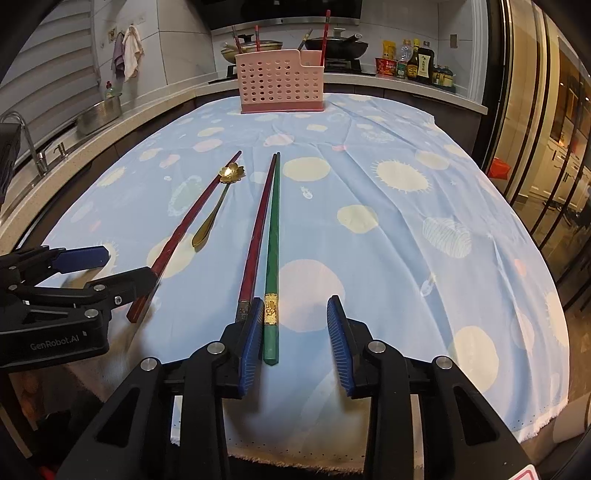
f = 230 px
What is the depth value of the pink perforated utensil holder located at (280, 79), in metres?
0.384 metres
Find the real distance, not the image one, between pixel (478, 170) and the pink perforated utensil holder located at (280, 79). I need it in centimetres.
41.0 centimetres
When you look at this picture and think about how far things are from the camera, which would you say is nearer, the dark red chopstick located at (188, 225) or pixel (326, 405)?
pixel (326, 405)
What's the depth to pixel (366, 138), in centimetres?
30.2 centimetres
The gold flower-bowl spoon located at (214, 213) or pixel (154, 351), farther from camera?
the gold flower-bowl spoon located at (214, 213)
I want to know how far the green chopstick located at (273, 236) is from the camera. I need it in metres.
0.167 metres
